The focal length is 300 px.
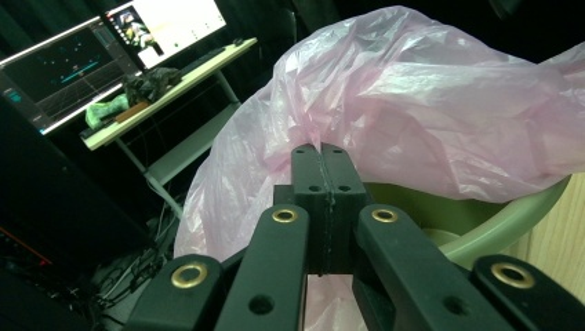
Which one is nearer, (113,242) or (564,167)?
(564,167)

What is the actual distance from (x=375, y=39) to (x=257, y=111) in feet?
0.263

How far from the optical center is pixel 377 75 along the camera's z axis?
15.0cm

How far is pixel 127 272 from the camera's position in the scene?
1.702 metres

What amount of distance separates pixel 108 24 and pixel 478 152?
1952 mm

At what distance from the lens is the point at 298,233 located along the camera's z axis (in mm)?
68

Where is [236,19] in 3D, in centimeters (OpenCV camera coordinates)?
(-38.8, -101.7, 207.8)

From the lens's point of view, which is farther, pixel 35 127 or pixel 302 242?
pixel 35 127

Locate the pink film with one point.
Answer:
(414,104)

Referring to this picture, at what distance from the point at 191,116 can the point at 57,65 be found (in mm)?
731

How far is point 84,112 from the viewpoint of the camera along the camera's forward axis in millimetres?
1549

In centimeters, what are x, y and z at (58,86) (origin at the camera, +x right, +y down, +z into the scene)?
(-116.8, -39.9, 148.3)

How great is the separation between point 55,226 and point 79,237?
121 millimetres

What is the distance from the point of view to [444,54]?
15.9 cm

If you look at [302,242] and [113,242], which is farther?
[113,242]

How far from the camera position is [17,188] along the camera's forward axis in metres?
1.372

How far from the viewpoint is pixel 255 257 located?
60 millimetres

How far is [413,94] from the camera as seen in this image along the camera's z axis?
0.442 ft
